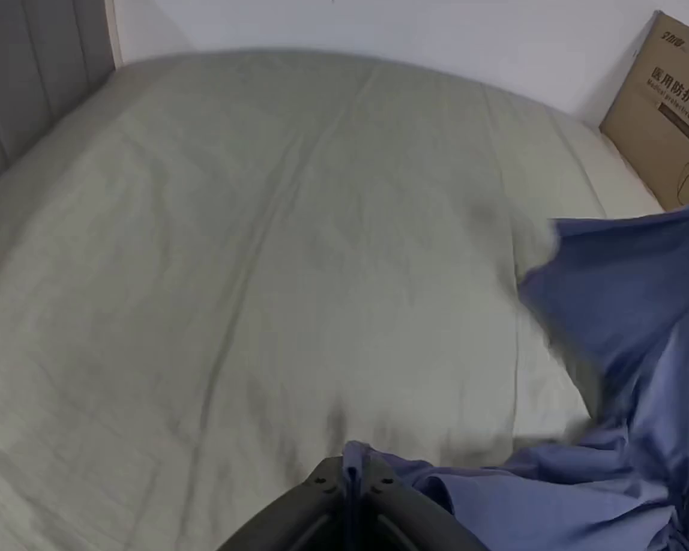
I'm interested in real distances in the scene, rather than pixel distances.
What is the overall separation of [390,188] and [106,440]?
15.93 inches

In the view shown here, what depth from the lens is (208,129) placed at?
0.475 meters

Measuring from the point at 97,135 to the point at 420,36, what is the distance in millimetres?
793

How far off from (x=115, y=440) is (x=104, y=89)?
81.5 centimetres

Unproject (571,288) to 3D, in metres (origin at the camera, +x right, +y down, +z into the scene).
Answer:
(0.207, 0.007, 0.267)

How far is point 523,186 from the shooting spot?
0.486 metres

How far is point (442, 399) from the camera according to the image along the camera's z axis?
0.259 metres

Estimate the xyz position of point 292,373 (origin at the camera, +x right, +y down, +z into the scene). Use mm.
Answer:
(-42, 77, 260)

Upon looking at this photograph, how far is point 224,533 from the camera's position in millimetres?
178

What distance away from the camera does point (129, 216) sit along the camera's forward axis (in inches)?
13.70

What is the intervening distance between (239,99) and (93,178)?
0.287 m

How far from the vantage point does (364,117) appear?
0.545 meters

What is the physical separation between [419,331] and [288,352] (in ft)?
0.385

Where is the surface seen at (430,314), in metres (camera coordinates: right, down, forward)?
(0.080, 0.035, 0.310)

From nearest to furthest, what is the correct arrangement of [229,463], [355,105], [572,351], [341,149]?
[229,463]
[572,351]
[341,149]
[355,105]

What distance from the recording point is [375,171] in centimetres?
44.1

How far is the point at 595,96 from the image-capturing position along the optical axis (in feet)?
2.679

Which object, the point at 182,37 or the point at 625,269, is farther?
the point at 182,37

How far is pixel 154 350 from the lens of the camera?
0.838 ft

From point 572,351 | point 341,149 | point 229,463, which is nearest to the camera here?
point 229,463

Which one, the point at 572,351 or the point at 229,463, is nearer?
the point at 229,463

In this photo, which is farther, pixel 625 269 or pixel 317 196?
pixel 317 196

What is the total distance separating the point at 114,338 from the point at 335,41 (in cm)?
88.4
